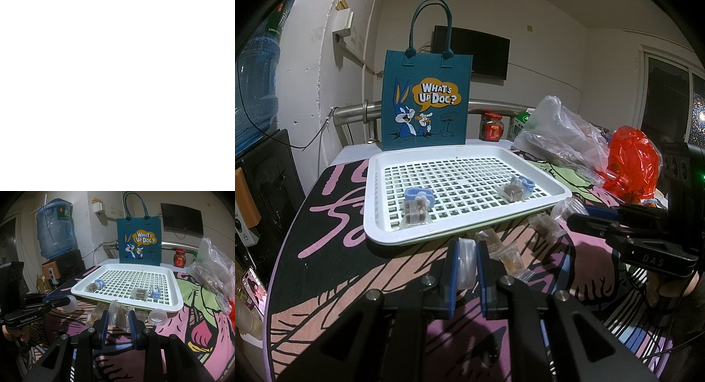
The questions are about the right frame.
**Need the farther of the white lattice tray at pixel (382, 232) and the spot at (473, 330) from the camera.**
Probably the white lattice tray at pixel (382, 232).

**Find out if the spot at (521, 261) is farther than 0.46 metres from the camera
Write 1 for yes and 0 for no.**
0

